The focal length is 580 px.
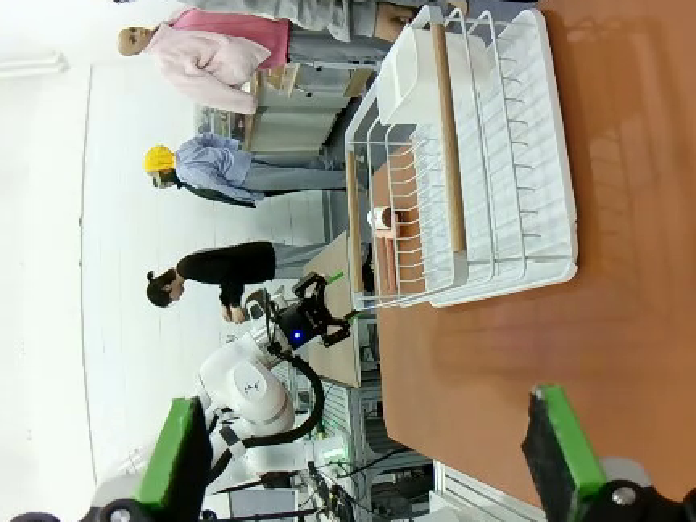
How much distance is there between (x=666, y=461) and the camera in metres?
0.441

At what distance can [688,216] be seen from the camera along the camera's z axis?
16.55 inches

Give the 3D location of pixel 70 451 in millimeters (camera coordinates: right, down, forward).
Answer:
(-1849, 1255, 3424)

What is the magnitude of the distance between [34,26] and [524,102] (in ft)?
12.493

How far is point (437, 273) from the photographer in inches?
37.89

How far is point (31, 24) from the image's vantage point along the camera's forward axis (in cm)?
331.2

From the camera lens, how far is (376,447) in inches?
85.88

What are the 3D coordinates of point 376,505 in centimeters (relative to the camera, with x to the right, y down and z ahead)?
(10.9, 100.6, 226.1)

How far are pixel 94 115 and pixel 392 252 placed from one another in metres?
3.451

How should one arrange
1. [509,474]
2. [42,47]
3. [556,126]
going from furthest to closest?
[42,47]
[509,474]
[556,126]

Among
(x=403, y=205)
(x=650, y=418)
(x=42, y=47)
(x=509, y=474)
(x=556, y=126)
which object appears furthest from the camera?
(x=42, y=47)

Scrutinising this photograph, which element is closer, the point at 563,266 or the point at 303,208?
the point at 563,266

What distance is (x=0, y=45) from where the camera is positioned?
3.445 metres

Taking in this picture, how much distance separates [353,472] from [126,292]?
7.646ft

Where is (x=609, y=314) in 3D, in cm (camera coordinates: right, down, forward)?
(25.5, 5.3, 53.0)

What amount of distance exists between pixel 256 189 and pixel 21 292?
1.786 m

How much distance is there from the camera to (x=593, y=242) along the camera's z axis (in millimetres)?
554

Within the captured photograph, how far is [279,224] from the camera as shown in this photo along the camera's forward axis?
4094 mm

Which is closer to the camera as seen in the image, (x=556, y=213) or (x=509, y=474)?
(x=556, y=213)

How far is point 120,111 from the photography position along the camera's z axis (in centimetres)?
392.0

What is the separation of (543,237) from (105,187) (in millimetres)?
3727

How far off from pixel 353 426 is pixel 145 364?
6.789ft

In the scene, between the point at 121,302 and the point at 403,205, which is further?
the point at 121,302
